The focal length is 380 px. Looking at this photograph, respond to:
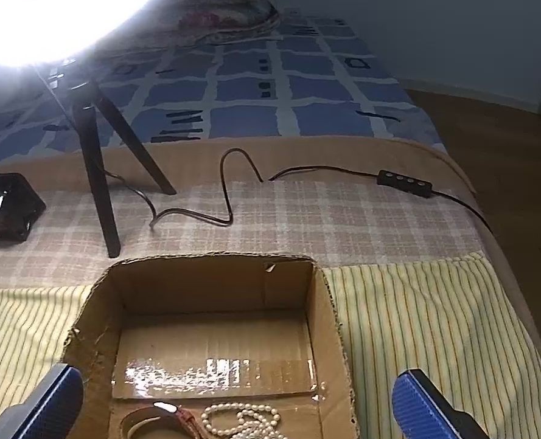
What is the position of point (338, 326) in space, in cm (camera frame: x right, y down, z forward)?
(4.4, 6.7, 22.9)

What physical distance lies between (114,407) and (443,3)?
1766mm

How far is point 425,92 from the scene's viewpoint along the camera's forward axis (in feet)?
5.22

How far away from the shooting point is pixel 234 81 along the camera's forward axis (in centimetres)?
76.2

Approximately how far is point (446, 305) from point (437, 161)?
10.54 inches

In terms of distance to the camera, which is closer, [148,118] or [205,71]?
[148,118]

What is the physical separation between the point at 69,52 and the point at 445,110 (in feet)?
5.05

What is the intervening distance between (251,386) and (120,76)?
2.706ft

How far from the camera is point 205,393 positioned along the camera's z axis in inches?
9.78

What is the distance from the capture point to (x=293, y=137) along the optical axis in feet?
1.75

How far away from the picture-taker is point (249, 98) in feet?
2.26

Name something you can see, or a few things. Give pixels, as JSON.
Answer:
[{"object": "shallow brown cardboard box", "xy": [344, 351]}]

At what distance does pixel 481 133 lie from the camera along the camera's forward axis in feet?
4.34

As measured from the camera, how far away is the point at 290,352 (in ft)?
0.90

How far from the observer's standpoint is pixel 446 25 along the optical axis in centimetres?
137.6

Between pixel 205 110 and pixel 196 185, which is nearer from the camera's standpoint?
pixel 196 185

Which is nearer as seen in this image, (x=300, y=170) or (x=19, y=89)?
(x=300, y=170)

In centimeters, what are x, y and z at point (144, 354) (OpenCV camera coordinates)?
(-9.9, 10.6, 27.0)
